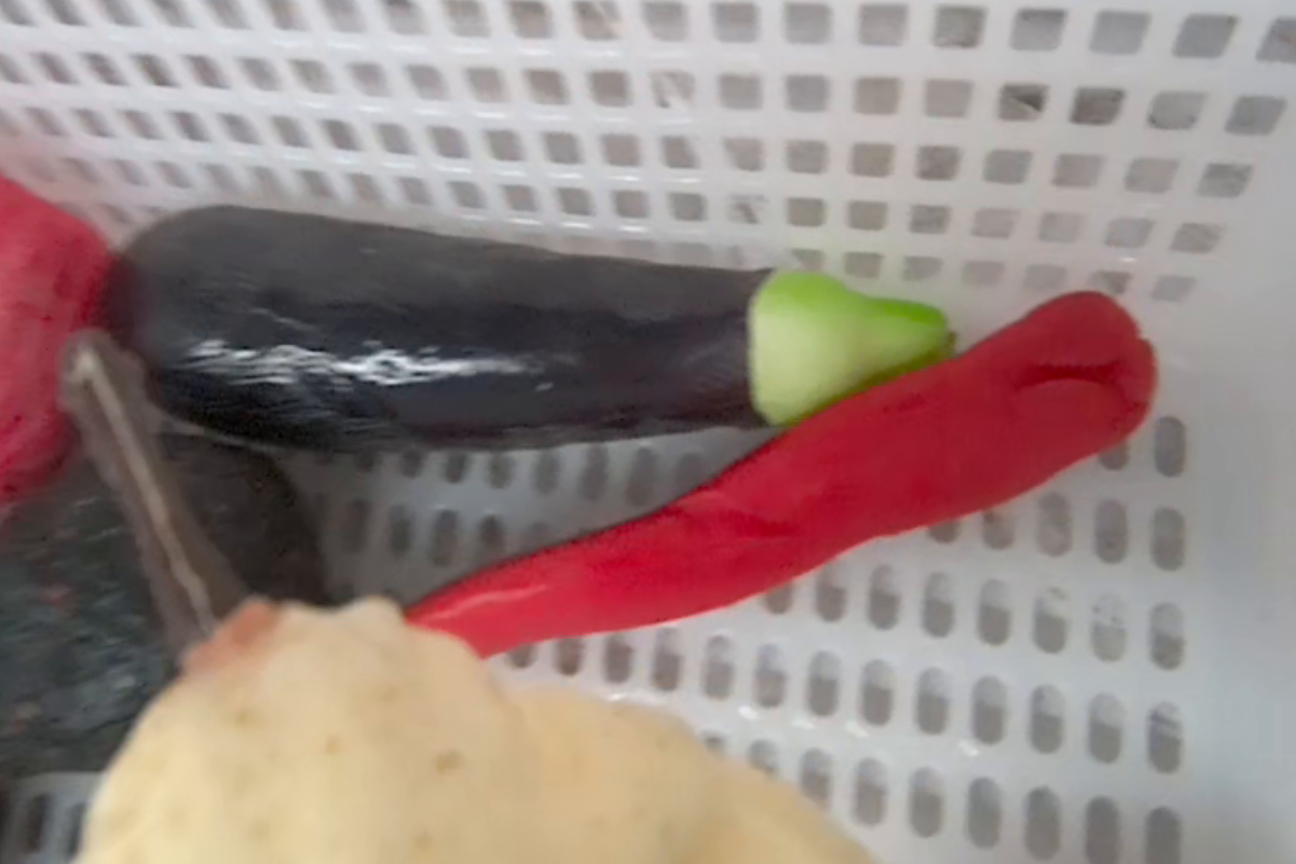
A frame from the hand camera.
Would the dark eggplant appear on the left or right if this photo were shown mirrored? right
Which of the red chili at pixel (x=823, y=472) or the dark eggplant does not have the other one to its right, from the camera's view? the red chili
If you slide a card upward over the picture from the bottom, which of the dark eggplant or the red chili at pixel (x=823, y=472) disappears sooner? the red chili
